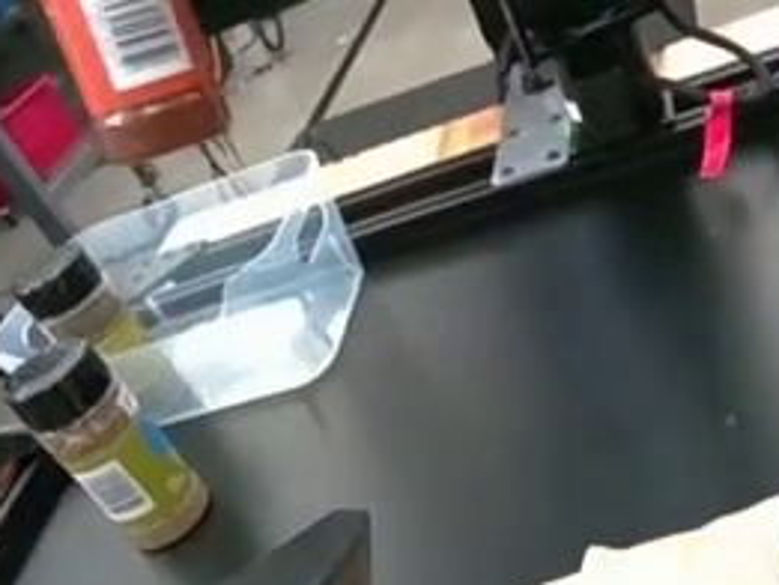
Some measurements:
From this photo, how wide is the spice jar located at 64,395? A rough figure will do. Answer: 0.04 m
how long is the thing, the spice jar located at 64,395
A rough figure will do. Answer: 0.11 m
